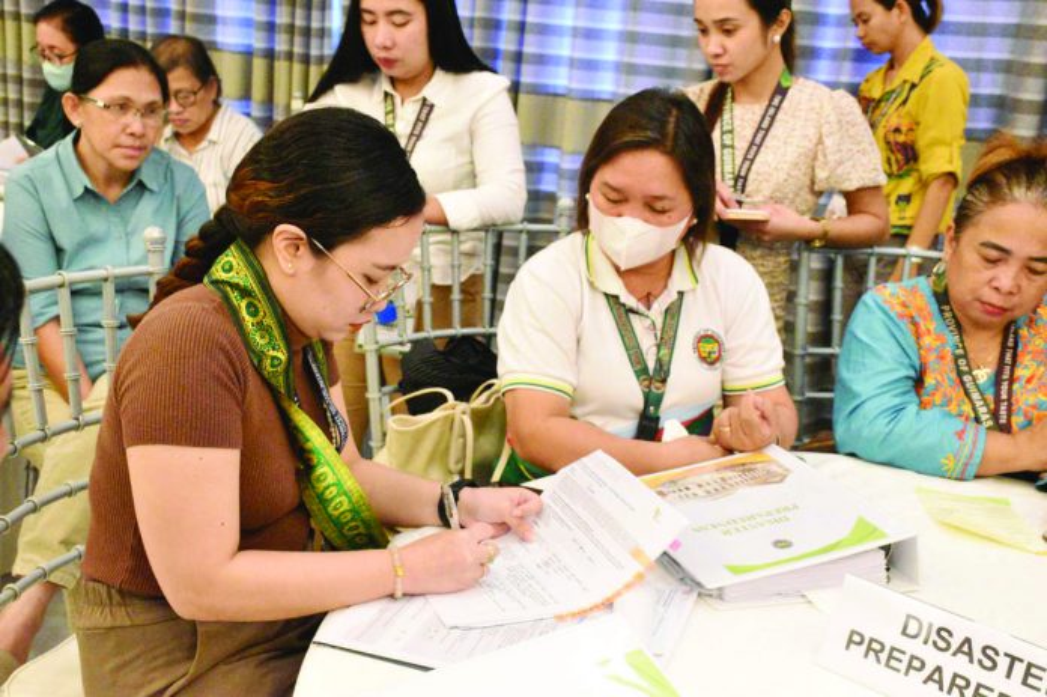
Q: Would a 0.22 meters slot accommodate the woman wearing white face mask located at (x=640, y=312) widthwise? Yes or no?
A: no
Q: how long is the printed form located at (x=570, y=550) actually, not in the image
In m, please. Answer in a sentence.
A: The real-world length of the printed form located at (x=570, y=550) comes to approximately 0.32 meters.
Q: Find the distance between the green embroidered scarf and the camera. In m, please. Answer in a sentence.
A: From the look of it, the green embroidered scarf is 1.99 meters from the camera.
